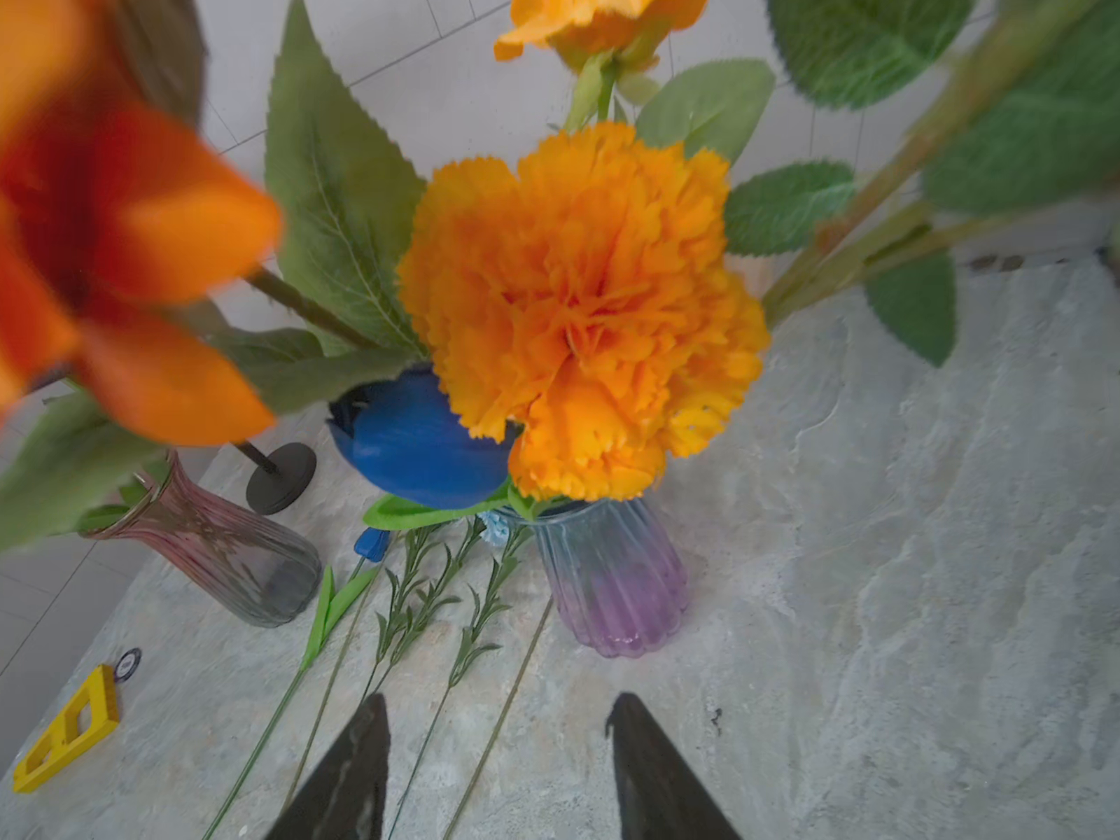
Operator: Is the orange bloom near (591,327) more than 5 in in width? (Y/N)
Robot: N
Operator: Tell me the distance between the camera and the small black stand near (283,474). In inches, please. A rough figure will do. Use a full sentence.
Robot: From the viewpoint of this photo, the small black stand near (283,474) is 27 in away.
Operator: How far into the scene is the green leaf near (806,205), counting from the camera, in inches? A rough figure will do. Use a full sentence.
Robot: Looking through the camera, the green leaf near (806,205) is about 4 in away.
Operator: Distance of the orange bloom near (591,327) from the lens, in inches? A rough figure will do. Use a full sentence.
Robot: The camera sees the orange bloom near (591,327) at a depth of 4 in.
